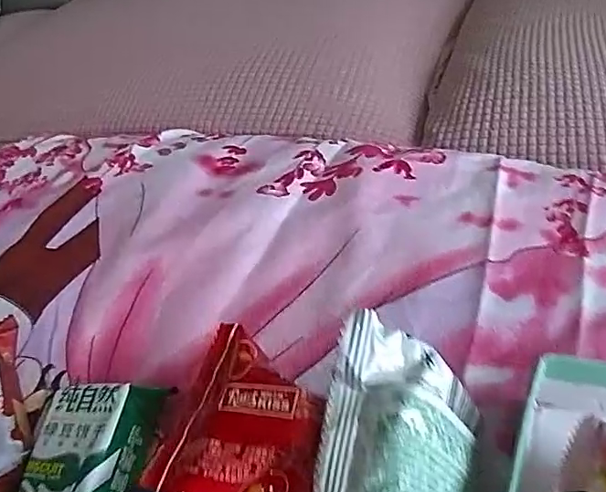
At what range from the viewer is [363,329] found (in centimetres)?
15.8

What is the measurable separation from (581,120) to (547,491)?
274 millimetres

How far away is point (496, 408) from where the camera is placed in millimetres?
201

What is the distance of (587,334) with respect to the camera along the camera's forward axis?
0.215 m

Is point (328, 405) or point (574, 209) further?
point (574, 209)

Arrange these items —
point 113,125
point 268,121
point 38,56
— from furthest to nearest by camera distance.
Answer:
1. point 38,56
2. point 113,125
3. point 268,121

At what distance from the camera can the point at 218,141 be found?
1.242 feet

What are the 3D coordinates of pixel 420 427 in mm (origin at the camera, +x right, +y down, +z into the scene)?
(32, 49, 144)

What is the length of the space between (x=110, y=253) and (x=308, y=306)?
12.0cm

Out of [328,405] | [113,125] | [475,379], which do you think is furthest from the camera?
[113,125]

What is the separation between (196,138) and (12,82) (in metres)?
0.393

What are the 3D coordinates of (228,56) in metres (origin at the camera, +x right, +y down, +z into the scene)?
(-0.073, -0.182, 0.513)

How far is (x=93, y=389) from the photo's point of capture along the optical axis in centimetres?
21.6

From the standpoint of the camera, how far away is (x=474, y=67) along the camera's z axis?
1.454 ft

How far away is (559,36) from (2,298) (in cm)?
47.9

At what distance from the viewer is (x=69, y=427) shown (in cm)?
20.5

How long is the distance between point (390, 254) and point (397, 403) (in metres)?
0.128

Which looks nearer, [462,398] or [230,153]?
[462,398]

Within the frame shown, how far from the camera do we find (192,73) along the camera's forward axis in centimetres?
49.8

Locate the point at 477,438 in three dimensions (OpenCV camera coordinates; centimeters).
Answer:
(6.0, 6.5, 17.7)

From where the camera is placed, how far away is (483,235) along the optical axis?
10.61 inches

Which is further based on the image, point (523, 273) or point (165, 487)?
point (523, 273)

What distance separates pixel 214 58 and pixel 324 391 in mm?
388
